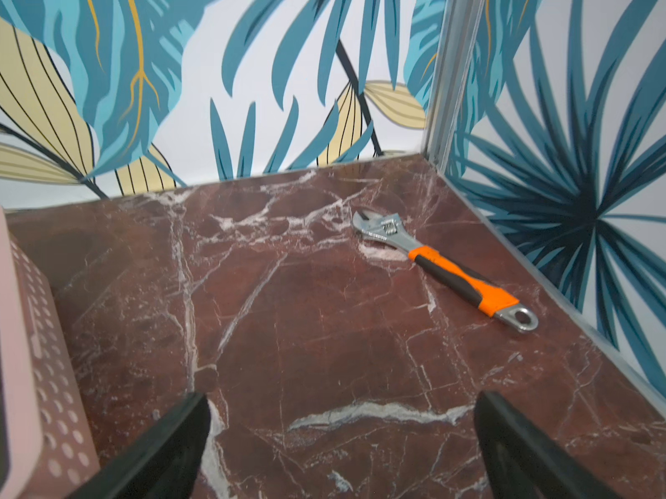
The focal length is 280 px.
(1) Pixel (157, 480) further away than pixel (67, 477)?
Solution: No.
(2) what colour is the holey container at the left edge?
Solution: it's a pale pink.
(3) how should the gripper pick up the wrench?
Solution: close the fingers across the middle of its handle and lift it slowly, since the metal head could make it tip.
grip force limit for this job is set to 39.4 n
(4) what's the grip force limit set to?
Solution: the grip force limit is 39.4 n.
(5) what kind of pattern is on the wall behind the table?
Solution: big tropical leaves
